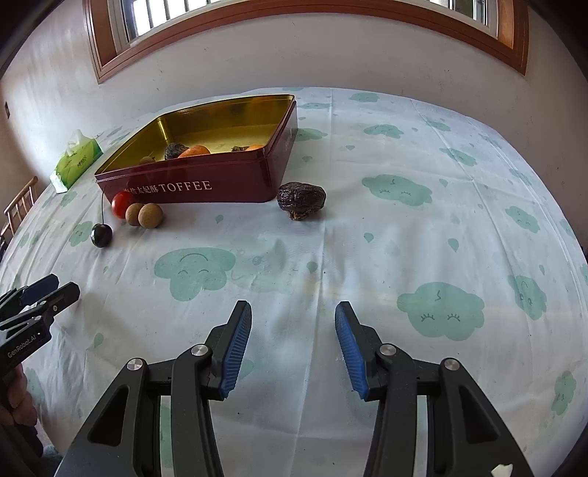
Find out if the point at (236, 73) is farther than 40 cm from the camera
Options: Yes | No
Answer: Yes
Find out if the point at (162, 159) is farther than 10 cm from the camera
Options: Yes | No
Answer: Yes
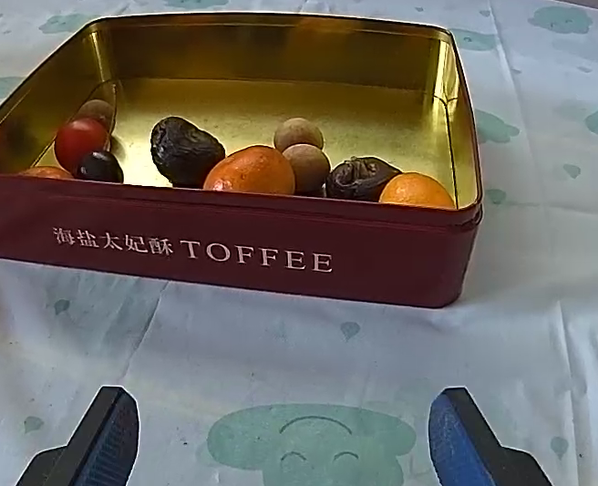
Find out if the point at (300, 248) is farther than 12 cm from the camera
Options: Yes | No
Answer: Yes
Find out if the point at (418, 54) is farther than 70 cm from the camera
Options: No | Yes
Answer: No
